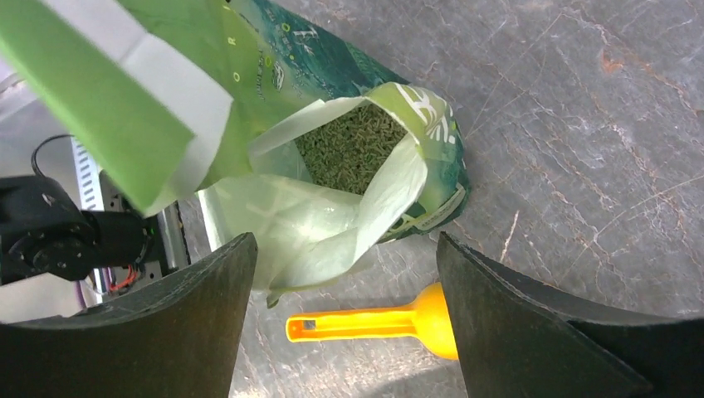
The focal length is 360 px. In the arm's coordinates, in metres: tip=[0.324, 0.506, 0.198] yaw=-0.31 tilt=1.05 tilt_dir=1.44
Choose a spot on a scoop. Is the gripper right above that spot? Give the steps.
Scoop: pixel (417, 319)
Spot straight below the gripper: (408, 244)
Offset right in the image ≈ 0.008 m
Offset up in the image ≈ -0.059 m
Image right, in the arm's axes = (cos(yaw), sin(yaw)) = (cos(-0.31), sin(-0.31)) = (0.952, -0.305)
Image up, in the arm's axes = (-sin(yaw), cos(yaw)) = (0.305, 0.952)
Move = offset right × image right + offset up × image up = 0.008 × (0.952, -0.305) + (-0.059) × (0.305, 0.952) = (-0.010, -0.059) m
New position = tip + move = (0.324, 0.506) + (-0.010, -0.059) = (0.314, 0.447) m
Distance to move = √((-0.010)² + (-0.059)²) = 0.060 m
Lined up (within 0.02 m)? 0.060 ≥ 0.02, so no
